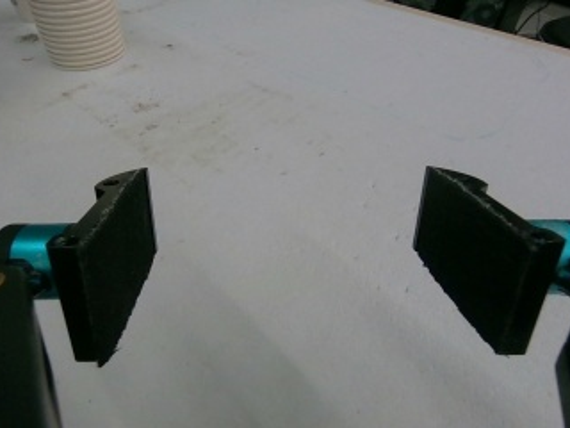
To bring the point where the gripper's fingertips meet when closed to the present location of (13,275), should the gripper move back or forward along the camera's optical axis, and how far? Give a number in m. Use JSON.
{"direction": "back", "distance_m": 0.046}

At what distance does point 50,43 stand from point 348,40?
0.283 metres

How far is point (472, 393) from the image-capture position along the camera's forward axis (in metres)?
0.160

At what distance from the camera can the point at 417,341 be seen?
6.87 inches

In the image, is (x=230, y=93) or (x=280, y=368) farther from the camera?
(x=230, y=93)

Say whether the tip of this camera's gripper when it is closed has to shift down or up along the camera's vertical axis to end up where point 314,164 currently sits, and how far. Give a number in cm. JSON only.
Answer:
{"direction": "up", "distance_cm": 3.8}

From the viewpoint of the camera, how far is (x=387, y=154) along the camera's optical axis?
26.6 cm

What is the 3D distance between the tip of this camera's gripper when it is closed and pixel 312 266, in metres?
0.090

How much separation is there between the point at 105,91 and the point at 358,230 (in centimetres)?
24.3

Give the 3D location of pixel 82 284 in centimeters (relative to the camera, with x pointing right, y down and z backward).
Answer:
(-4.0, 1.4, -7.4)

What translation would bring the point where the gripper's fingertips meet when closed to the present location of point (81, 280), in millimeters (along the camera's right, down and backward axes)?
(-40, 7, 39)

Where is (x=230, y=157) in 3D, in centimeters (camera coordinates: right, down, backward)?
(-3.7, -3.8, -25.9)

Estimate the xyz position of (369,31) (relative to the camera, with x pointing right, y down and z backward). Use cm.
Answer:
(8.8, -19.1, -41.2)

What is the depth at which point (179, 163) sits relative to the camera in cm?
25.3

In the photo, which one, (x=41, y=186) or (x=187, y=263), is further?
(x=41, y=186)

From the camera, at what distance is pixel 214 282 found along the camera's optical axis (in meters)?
0.191

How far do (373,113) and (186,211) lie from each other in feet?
0.542

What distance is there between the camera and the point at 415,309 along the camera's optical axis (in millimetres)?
185

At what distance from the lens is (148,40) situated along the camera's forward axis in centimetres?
39.2

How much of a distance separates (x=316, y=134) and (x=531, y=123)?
15.9 centimetres

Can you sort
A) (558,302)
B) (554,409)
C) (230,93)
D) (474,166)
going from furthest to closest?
(230,93) → (474,166) → (558,302) → (554,409)

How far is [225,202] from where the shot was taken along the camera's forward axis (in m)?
0.230

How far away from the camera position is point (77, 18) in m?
0.318

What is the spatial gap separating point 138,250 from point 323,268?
0.371ft

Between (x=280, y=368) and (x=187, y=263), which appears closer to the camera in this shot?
(x=280, y=368)

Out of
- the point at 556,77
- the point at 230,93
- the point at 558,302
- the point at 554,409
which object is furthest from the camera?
the point at 556,77

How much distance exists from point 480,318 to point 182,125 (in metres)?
0.244
